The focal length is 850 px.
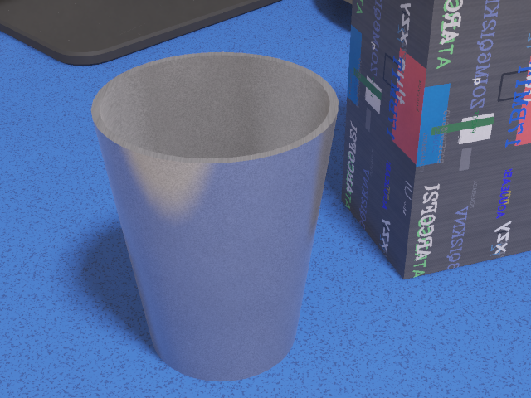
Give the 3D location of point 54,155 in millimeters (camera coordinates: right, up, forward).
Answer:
(-119, 25, 483)

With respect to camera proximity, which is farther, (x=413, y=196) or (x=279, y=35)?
(x=279, y=35)

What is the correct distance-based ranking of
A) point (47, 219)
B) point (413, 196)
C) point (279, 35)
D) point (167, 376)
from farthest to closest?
point (279, 35) > point (47, 219) > point (413, 196) > point (167, 376)

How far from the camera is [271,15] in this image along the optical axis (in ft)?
2.184

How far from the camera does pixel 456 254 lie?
390mm

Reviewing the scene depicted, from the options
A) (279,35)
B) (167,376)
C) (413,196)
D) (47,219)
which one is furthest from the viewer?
(279,35)

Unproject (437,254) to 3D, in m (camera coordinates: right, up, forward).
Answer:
(0.078, -0.025, 0.385)

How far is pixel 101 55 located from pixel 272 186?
1.116 feet

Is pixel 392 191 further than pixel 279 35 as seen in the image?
No

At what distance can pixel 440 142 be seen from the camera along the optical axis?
0.352 metres

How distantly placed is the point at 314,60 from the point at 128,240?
1.030 feet

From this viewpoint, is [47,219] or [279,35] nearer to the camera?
[47,219]

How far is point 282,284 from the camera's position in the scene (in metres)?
0.312

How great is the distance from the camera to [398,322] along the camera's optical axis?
36.3 cm

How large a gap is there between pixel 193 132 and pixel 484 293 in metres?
0.148

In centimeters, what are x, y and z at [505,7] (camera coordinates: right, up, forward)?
(9.2, 7.3, 32.8)

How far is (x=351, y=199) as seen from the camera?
1.407 ft

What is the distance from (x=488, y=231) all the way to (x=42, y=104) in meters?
0.293

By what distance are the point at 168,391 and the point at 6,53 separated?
35.8 centimetres

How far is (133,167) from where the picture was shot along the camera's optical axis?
0.277 meters

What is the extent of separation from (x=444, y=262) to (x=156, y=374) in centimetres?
14.1

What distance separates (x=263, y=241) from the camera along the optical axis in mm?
292

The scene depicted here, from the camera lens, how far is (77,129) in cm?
50.9
